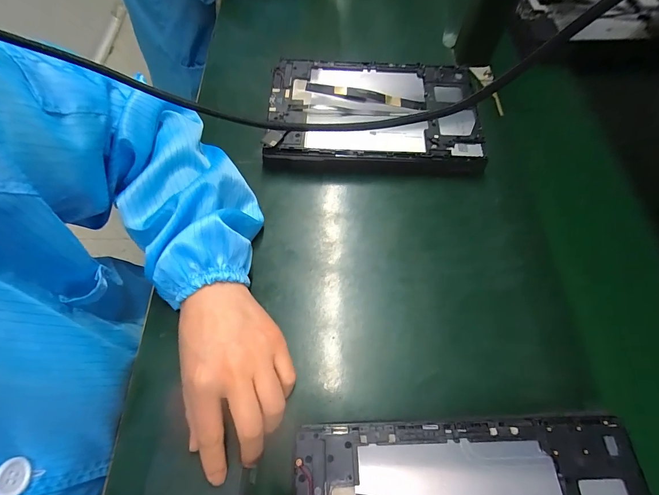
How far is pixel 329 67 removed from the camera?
41.1 centimetres

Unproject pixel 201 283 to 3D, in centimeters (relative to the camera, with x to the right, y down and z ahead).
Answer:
(-10.2, 2.9, 25.6)

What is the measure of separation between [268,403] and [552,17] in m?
0.623

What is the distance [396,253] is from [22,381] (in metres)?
0.294

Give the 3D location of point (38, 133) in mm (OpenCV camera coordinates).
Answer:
(-178, -69, 195)

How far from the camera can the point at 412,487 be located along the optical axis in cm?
22.5

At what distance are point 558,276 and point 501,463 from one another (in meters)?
0.193

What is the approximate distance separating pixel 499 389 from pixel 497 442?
4.4 centimetres

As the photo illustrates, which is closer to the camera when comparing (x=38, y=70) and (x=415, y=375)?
(x=38, y=70)

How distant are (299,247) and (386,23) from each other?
54.5 centimetres

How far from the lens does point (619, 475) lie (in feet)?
0.761

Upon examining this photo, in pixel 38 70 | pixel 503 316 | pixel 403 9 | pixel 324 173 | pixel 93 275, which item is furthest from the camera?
pixel 403 9

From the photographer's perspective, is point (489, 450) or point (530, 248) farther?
point (530, 248)

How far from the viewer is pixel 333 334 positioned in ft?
0.970

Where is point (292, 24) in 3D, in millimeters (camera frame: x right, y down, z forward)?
(-71, -423, 625)

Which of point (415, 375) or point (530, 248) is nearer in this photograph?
point (415, 375)

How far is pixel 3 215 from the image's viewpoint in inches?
7.13

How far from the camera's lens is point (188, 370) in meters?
0.224

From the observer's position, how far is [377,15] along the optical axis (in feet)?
1.984

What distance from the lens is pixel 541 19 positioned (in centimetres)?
48.1

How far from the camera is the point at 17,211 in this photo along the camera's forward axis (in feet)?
0.611

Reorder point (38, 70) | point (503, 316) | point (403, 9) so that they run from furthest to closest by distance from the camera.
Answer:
1. point (403, 9)
2. point (503, 316)
3. point (38, 70)

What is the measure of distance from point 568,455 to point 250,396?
230 mm
